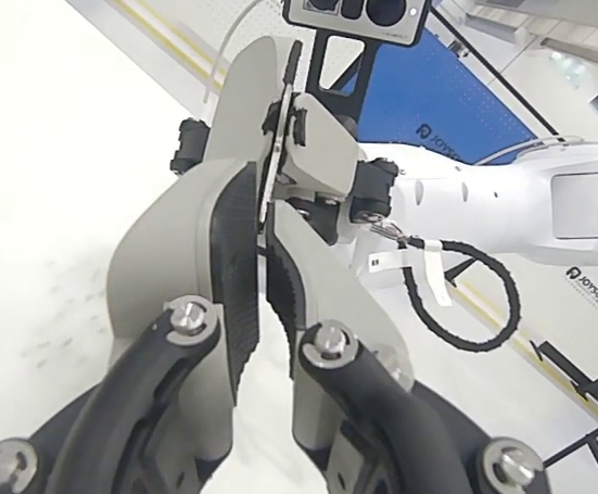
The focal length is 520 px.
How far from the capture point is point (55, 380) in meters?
0.285

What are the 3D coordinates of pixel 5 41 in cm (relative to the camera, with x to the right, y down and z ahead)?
(-28.2, -19.7, 46.7)

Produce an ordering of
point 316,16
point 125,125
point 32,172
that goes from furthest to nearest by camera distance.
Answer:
point 125,125
point 32,172
point 316,16

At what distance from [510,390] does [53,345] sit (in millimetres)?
3297

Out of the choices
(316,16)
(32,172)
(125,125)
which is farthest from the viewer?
(125,125)

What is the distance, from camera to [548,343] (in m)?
4.061

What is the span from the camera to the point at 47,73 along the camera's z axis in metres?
0.483

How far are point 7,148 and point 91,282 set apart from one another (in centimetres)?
12.9

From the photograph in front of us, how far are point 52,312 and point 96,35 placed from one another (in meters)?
0.454

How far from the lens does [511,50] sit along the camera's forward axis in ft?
20.638

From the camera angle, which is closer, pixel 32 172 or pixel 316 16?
pixel 316 16

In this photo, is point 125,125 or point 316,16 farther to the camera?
point 125,125

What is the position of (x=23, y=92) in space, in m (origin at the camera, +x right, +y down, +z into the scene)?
(-0.243, -0.135, 0.434)

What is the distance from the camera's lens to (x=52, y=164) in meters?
0.402

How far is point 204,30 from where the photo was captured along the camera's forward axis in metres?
2.998

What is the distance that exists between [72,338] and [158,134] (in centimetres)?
32.5

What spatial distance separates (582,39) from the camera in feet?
20.512

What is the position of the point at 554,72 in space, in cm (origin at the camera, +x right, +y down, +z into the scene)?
(300.1, -205.0, 604.9)

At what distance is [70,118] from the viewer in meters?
0.462

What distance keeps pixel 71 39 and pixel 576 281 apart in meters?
3.926

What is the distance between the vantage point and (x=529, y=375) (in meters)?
3.625

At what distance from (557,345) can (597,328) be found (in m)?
0.310

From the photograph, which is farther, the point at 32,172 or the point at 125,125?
the point at 125,125
